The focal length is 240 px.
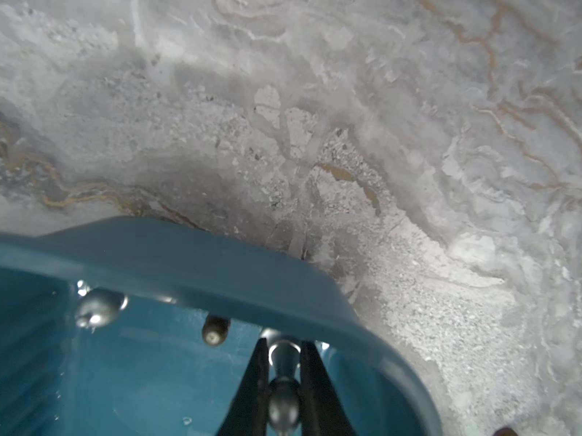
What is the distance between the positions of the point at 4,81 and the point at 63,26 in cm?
3.4

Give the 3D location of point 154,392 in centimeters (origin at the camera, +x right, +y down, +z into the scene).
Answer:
(-7.5, 9.0, 13.5)

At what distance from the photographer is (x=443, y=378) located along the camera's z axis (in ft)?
0.49

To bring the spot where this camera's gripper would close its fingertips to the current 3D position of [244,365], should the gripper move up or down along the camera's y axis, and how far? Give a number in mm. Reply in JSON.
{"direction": "down", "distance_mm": 26}

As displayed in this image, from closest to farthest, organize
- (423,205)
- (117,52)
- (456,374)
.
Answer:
1. (117,52)
2. (423,205)
3. (456,374)

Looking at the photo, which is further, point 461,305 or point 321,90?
point 461,305

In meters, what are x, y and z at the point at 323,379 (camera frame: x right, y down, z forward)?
(0.009, 0.044, 0.072)

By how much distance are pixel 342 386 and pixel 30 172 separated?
17.7 cm

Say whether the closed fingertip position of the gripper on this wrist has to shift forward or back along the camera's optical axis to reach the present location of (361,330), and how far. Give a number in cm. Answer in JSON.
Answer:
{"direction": "back", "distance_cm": 3.5}

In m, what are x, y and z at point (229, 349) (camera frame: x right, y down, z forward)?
(-0.033, 0.066, 0.131)

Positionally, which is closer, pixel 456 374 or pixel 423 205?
pixel 423 205

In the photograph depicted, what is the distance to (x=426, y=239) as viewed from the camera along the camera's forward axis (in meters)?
0.13

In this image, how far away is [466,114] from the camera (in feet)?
0.38

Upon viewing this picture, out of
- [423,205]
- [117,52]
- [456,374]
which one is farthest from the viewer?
[456,374]

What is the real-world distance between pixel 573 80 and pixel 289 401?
0.18 meters

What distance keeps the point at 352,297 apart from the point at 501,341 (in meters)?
0.09

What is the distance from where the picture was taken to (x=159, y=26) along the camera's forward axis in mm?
99

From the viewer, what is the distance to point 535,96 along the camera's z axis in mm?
115

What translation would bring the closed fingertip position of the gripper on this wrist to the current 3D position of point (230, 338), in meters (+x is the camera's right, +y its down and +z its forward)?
(-0.031, 0.010, 0.034)

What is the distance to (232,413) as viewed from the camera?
62mm

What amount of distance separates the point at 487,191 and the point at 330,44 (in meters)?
0.10

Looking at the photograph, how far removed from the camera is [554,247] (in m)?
0.13

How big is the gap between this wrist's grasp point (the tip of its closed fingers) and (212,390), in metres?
0.07

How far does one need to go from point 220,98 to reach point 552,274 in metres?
0.19

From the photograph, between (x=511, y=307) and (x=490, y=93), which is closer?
(x=490, y=93)

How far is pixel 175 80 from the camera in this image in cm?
10.3

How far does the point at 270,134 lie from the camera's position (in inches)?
4.38
